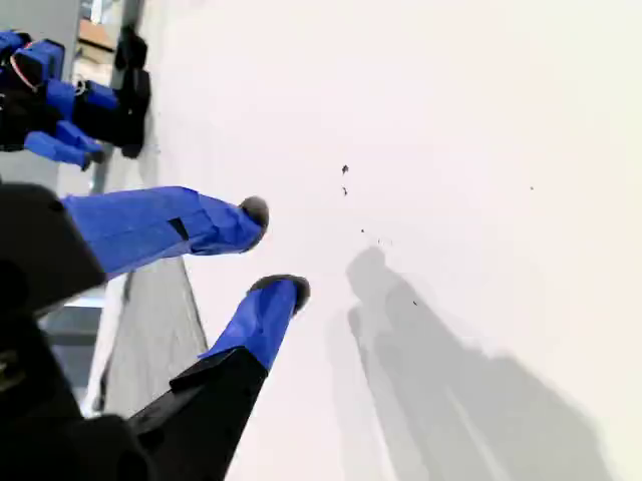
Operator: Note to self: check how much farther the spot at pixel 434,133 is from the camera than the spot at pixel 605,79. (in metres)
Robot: approximately 0.038 m
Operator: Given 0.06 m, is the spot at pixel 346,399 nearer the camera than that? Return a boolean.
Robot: false
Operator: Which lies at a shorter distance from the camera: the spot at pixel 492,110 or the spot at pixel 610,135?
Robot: the spot at pixel 610,135
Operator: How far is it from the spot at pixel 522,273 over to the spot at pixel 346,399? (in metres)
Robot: approximately 0.072 m
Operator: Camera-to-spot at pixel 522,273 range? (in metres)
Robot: approximately 0.102 m
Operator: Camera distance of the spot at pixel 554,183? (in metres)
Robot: approximately 0.099 m
